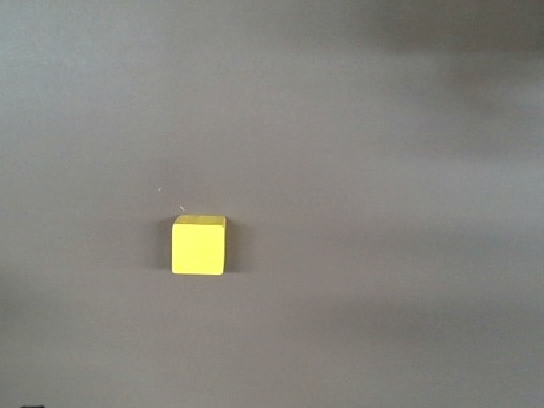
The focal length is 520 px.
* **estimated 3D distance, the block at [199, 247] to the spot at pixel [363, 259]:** 17.8 cm
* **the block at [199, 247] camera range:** 48.7 cm
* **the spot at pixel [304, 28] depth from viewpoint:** 50.8 cm
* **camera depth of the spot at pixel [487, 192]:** 54.5 cm
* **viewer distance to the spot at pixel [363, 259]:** 55.1 cm
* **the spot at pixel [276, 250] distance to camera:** 54.5 cm
